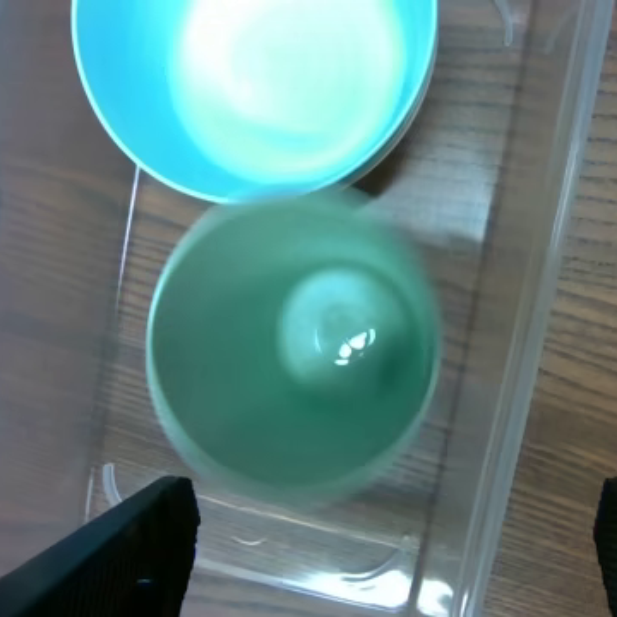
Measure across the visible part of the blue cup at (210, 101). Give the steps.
Physical size ≈ 10.9 cm
Endpoints: (89, 101), (420, 101)
Size in pixels = 420 - 89 = 331 px
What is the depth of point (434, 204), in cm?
23.9
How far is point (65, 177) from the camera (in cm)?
25.6
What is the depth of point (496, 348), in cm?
24.0
